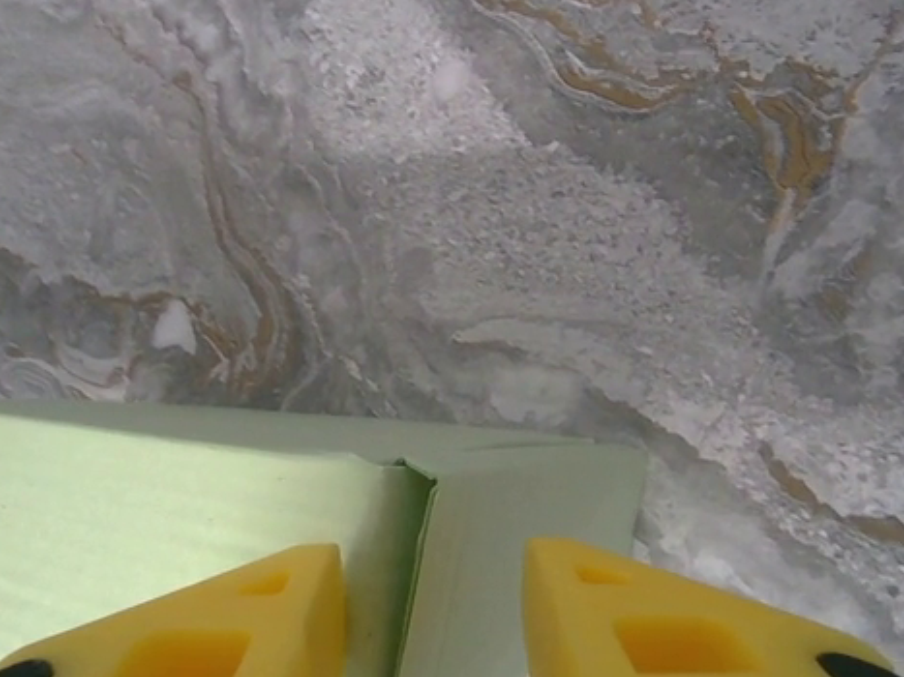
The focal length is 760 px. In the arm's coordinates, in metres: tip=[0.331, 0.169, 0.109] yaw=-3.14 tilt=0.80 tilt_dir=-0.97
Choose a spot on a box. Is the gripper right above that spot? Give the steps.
Box: at (97, 503)
Where the gripper would land: (435, 576)
Gap right in the image ≈ -0.056 m
Gap up in the image ≈ 0.008 m
Image right, in the arm's axes = (cos(yaw), sin(yaw)) = (cos(-3.14), sin(-3.14)) = (-1.000, -0.002)
Image up, in the arm's axes = (-sin(yaw), cos(yaw)) = (0.002, -1.000)
Move = gap right × image right + gap up × image up = -0.056 × (-1.000, -0.002) + 0.008 × (0.002, -1.000) = (0.056, -0.008) m
Target = tip + move = (0.331, 0.169) + (0.056, -0.008) = (0.387, 0.161) m
Distance to move = √(0.056² + (-0.008)²) = 0.057 m
Lined up (within 0.02 m)? 0.057 ≥ 0.02, so no
